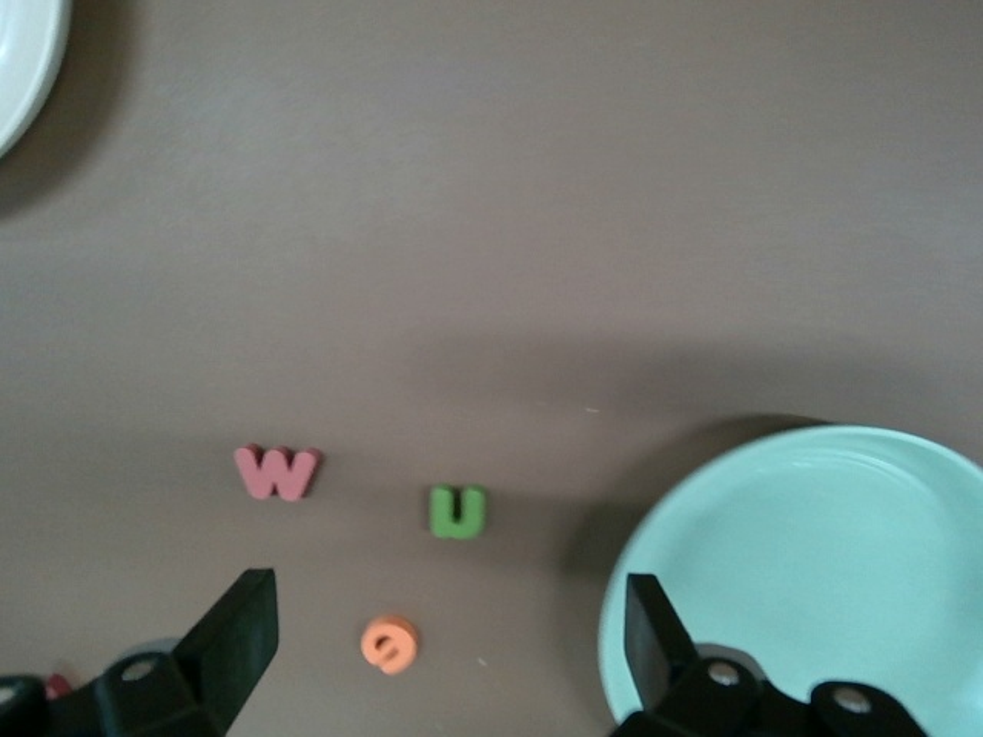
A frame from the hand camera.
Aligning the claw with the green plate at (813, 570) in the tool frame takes 16 centimeters right and 5 centimeters down.
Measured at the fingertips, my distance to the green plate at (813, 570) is 20 centimeters.
